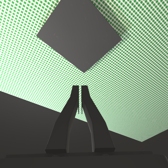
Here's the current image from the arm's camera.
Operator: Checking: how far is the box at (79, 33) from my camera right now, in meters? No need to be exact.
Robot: 0.33 m
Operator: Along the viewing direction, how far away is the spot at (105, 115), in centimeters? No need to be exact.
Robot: 63 cm
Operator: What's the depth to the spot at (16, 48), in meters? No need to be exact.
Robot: 0.37 m
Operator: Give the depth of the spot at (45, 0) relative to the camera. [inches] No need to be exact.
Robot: 12 in
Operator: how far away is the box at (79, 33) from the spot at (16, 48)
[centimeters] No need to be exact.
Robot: 21 cm
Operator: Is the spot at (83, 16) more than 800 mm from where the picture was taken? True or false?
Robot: false
